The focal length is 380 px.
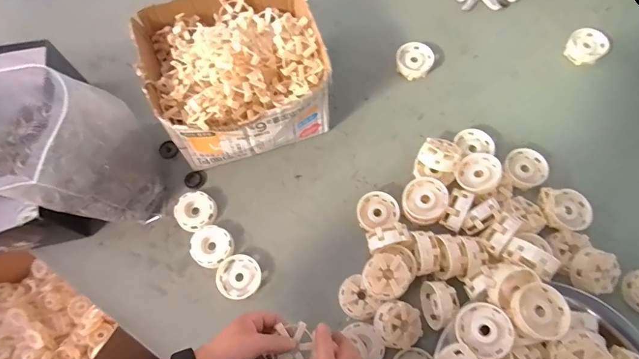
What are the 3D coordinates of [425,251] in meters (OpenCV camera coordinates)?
(0.158, 0.107, 0.565)

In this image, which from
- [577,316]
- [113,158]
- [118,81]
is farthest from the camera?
[118,81]

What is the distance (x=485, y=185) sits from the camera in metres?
0.609

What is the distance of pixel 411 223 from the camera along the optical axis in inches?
25.03

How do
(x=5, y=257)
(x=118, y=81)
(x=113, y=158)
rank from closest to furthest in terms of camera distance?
(x=113, y=158), (x=118, y=81), (x=5, y=257)

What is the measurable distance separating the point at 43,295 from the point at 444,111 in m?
1.235

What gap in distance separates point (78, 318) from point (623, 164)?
56.38 inches

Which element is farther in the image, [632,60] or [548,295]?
[632,60]

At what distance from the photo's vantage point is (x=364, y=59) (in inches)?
30.45

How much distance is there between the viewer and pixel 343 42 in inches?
31.02

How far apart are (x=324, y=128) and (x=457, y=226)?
0.286 metres

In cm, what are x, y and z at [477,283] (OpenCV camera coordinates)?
(22.5, 14.8, 53.4)

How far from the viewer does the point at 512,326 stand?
47.4 cm

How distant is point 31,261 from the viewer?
1149 millimetres

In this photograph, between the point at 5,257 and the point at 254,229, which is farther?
the point at 5,257

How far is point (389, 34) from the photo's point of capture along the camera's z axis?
31.45 inches

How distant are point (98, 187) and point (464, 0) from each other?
785mm

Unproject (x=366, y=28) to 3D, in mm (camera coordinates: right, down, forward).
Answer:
(97, -312, 808)

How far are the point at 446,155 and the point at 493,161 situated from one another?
0.269 ft

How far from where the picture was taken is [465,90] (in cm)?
74.5

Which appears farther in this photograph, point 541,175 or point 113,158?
point 541,175

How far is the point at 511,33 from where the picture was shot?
2.623 feet

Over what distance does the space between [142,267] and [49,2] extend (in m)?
0.657
